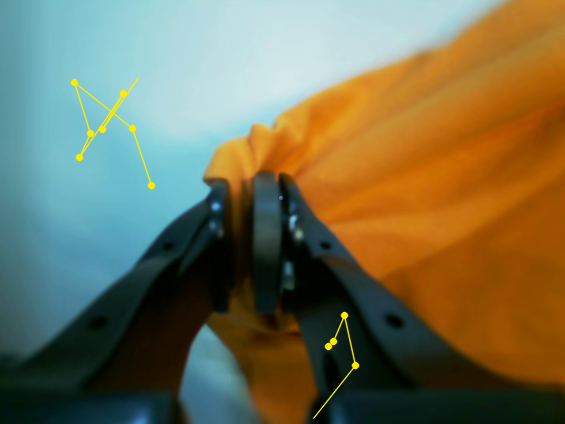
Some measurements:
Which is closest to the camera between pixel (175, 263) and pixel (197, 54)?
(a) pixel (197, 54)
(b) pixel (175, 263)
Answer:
(b)
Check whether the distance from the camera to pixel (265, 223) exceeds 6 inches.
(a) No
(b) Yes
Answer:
(a)
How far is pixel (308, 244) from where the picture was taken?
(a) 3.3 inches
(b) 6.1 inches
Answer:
(a)
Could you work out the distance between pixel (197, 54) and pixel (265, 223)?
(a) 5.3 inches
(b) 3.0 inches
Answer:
(a)
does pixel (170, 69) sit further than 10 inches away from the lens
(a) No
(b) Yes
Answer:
(a)
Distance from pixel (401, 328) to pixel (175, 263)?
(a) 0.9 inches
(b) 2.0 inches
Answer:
(b)
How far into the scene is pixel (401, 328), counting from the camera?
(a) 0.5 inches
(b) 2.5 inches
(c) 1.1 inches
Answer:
(b)
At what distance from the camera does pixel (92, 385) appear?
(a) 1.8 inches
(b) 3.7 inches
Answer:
(a)
